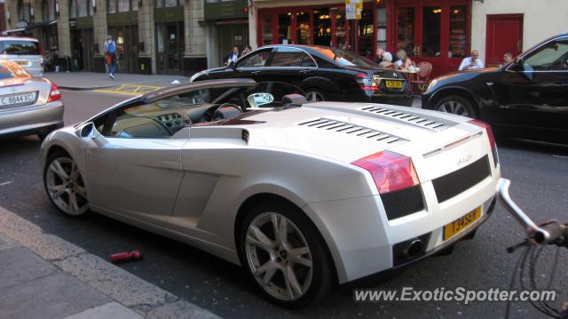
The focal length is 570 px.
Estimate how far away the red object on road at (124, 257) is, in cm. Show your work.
Endpoints: (109, 259), (142, 254)
Physical size ≈ 24.9 cm
Size in pixels = √((142 − 109)² + (259 − 254)²) = 33 px
Distance = focal length × physical size / size in pixels = 570 × 24.9 / 33 = 430.1 cm
